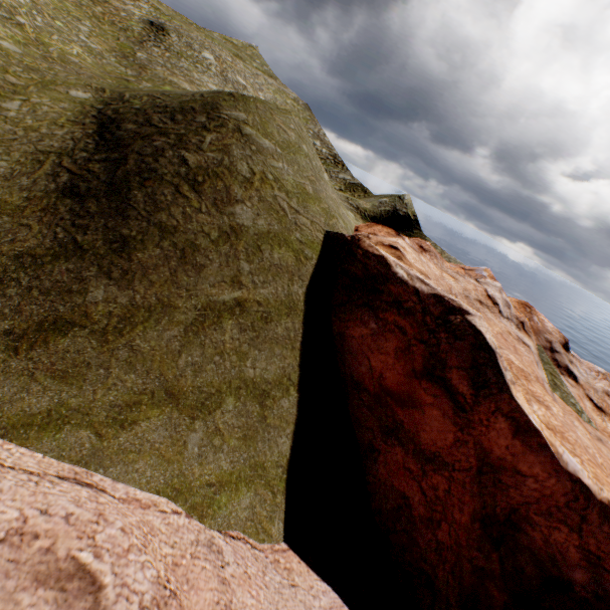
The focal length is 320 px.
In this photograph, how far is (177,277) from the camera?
1402 centimetres

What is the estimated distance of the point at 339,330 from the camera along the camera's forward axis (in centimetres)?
1772

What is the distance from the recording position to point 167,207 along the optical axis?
49.0ft

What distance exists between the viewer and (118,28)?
35.8 meters

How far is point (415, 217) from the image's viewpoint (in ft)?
123

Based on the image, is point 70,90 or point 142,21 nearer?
point 70,90

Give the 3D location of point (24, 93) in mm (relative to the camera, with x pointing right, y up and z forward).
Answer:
(-15896, 11968, 18528)

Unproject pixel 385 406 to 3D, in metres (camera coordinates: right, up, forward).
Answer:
(4.08, -5.14, 16.20)

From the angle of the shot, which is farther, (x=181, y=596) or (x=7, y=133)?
(x=7, y=133)

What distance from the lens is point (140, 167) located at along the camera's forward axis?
614 inches

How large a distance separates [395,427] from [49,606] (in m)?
13.5

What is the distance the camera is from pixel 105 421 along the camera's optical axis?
35.9 ft

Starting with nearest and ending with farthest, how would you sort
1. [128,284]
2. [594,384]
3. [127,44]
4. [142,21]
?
1. [128,284]
2. [594,384]
3. [127,44]
4. [142,21]

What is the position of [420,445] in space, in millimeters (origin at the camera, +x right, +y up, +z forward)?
(5419, -6593, 14946)

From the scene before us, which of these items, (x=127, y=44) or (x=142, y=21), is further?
(x=142, y=21)

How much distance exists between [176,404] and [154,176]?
1070cm

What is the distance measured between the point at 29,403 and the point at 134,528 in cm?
519

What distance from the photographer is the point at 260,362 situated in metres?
14.8

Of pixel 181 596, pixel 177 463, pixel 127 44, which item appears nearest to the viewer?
pixel 181 596

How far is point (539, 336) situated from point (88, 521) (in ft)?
105

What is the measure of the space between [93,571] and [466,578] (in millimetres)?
13326

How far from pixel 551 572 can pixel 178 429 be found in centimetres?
1702

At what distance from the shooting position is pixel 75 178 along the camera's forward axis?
14.9 meters
